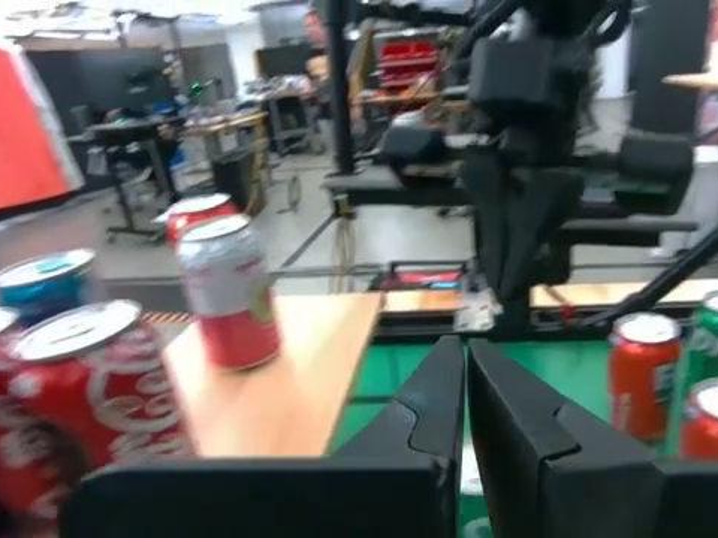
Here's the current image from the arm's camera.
The Coca-Cola can at (x=228, y=292) is the destination. Which way should the blue-tabbed can at (x=48, y=284) be pushed: left or right?
a. right
b. left
-> a
Is the Coca-Cola can at (x=228, y=292) wider than 30 millimeters across?
a. No
b. Yes
-> b
